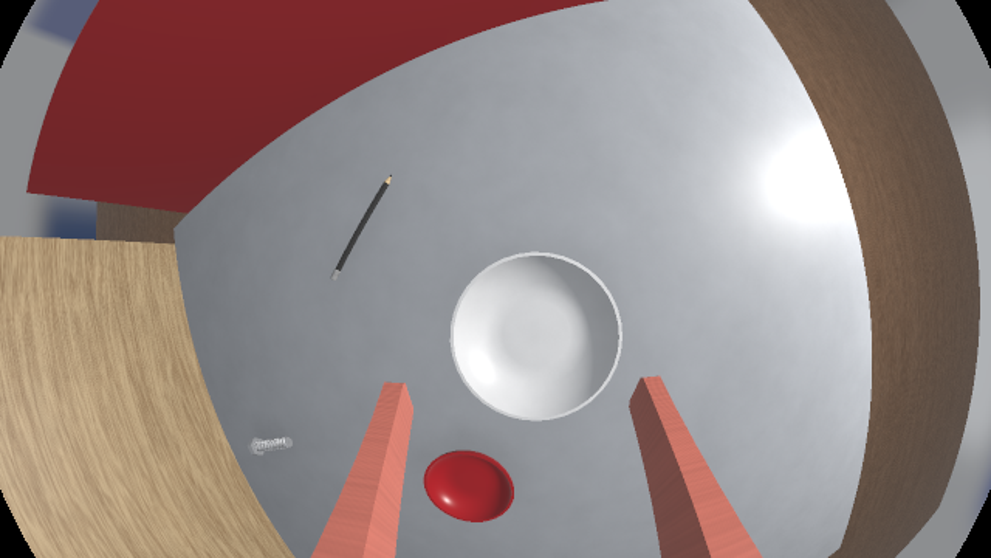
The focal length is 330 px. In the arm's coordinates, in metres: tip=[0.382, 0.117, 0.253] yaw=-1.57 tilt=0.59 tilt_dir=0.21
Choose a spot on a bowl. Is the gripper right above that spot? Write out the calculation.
Bowl: pixel (536, 337)
Where the gripper would land: (535, 316)
Offset right in the image ≈ 0.001 m
Offset up in the image ≈ -0.019 m
Image right, in the arm's axes = (cos(yaw), sin(yaw)) = (cos(-1.57), sin(-1.57)) = (0.001, -1.000)
Image up, in the arm's axes = (-sin(yaw), cos(yaw)) = (1.000, 0.001)
Move = offset right · image right + offset up · image up = 0.001 · (0.001, -1.000) + (-0.019) · (1.000, 0.001) = (-0.019, -0.001) m
Goal = tip + move = (0.382, 0.117) + (-0.019, -0.001) = (0.363, 0.116) m
Distance to move = √((-0.019)² + (-0.001)²) = 0.019 m
Lined up (within 0.02 m)? 0.019 < 0.02, so yes
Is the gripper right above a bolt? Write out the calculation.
Bolt: pixel (268, 445)
Where the gripper would land: (535, 316)
Offset right in the image ≈ -0.349 m
Offset up in the image ≈ -0.192 m
Image right, in the arm's axes = (cos(yaw), sin(yaw)) = (cos(-1.57), sin(-1.57)) = (0.001, -1.000)
Image up, in the arm's axes = (-sin(yaw), cos(yaw)) = (1.000, 0.001)
Move = offset right · image right + offset up · image up = -0.349 · (0.001, -1.000) + (-0.192) · (1.000, 0.001) = (-0.192, 0.349) m
Goal = tip + move = (0.382, 0.117) + (-0.192, 0.349) = (0.190, 0.466) m
Distance to move = √((-0.192)² + 0.349²) = 0.398 m
Lined up (within 0.02 m)? 0.398 ≥ 0.02, so no
